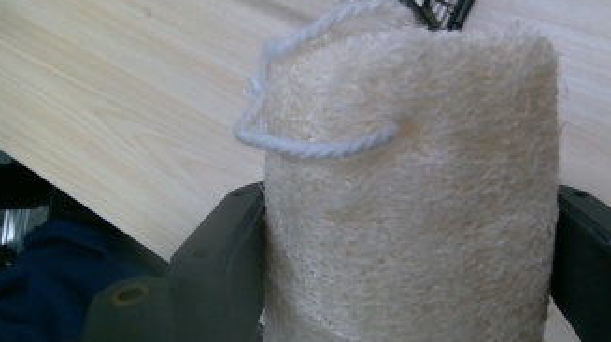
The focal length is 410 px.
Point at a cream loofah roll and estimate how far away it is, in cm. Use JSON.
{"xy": [413, 223], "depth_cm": 6.7}
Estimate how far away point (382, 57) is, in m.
0.062
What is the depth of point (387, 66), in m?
0.062
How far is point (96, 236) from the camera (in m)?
0.379
